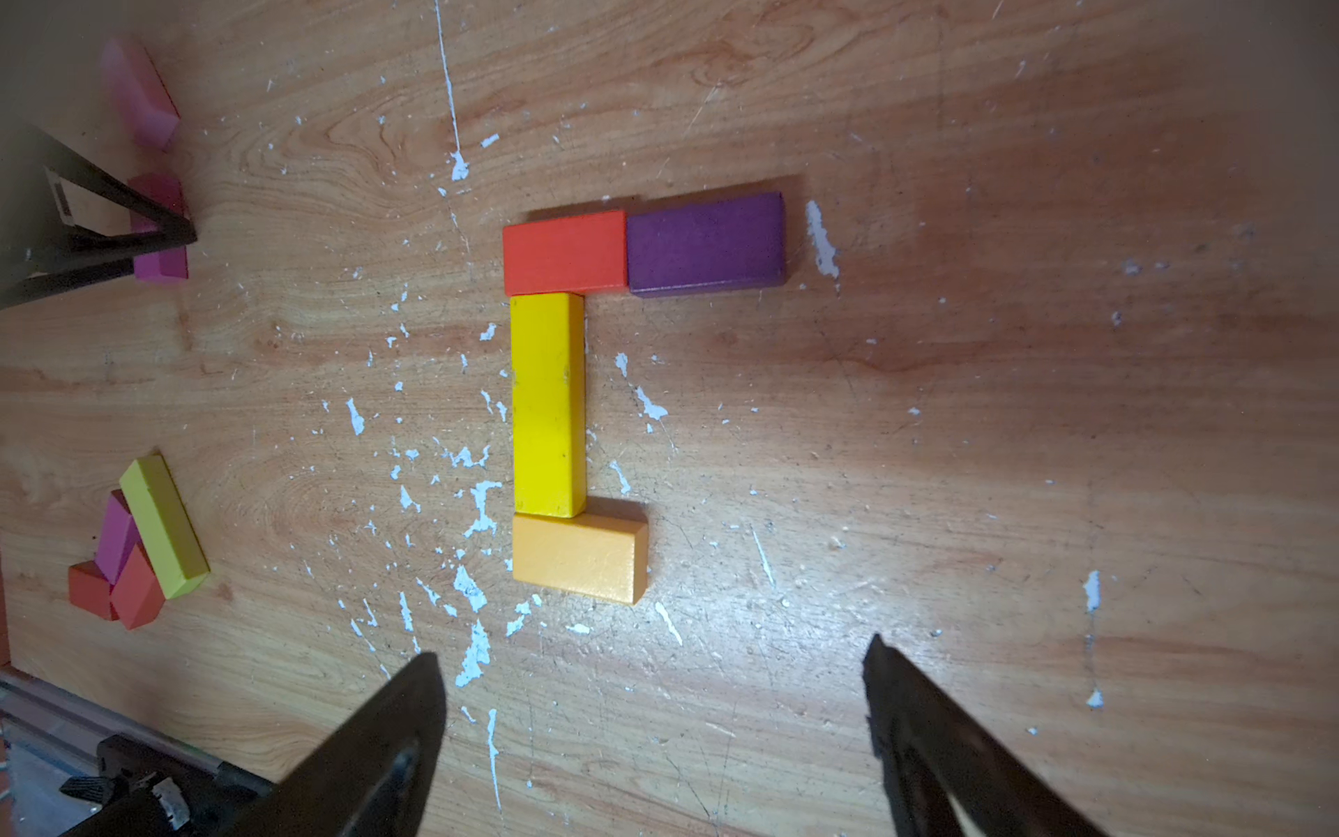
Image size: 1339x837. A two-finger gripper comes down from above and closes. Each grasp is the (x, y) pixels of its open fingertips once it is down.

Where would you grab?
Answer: [[509, 408], [605, 410]]

